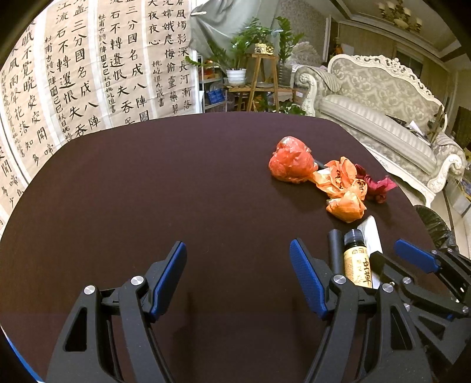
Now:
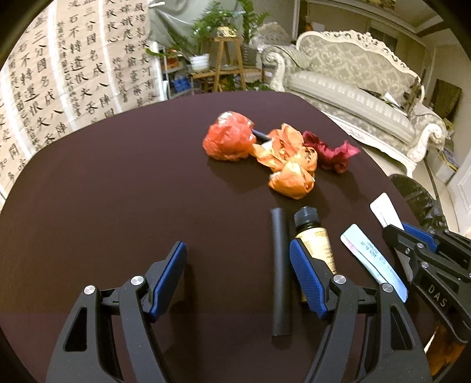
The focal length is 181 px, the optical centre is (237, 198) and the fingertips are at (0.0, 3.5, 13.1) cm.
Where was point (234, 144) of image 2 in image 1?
[301, 169]
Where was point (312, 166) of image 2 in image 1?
[363, 196]
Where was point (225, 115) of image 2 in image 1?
[289, 140]
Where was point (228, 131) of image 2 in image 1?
[297, 157]
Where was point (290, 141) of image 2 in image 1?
[347, 173]
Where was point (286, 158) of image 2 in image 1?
[341, 187]
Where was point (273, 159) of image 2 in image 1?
[332, 186]
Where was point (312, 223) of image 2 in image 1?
[358, 242]
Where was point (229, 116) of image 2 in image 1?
[292, 142]
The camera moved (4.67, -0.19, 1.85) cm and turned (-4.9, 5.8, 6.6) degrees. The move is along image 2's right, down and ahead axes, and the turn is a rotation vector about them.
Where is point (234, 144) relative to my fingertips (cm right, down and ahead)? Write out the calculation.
In image 1: (301, 169)
Lens distortion: small
Without the rotation = (301, 169) rotated by (4.9, -5.8, -6.6) degrees = (278, 148)
Shift in x = 278 - 234 = 44 px
Pixels from centre = 278 - 237 = 41 px
Depth = (focal length * move right - pixels from centre * move ahead) / shift = (181 * 4.67 - 41 * 1.85) / 44 = (845.27 - 75.85) / 44 = 769.42 / 44 = 17.5 cm
Right of the camera ~ -0.3 cm
Down from the camera ~ -5.4 cm
From the fingertips = (right, down, depth) - fingertips = (-0.3, -5.4, 17.5) - (0.0, 3.5, 13.1) = (-0.3, -8.9, 4.4) cm
Is that point where the fingertips would close? no
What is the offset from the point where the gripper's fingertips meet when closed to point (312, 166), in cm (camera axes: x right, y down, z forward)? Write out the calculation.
In image 1: (363, 196)
Lens distortion: too large to triangulate
Depth by eye ~ 14.4 cm
Right of the camera ~ 6.4 cm
Down from the camera ~ -2.8 cm
From the fingertips = (right, down, depth) - fingertips = (6.4, -2.8, 14.4) - (0.0, 3.5, 13.1) = (6.4, -6.3, 1.3) cm
Is that point where the fingertips would close? no
